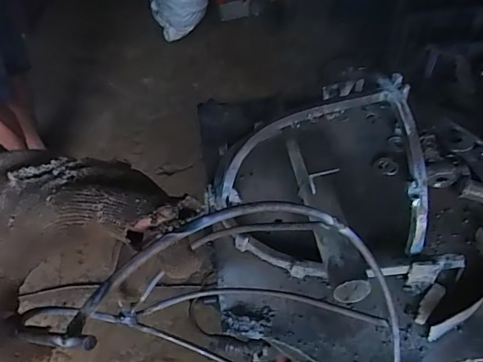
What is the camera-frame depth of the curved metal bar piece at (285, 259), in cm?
41.3
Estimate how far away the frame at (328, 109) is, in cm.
43.9
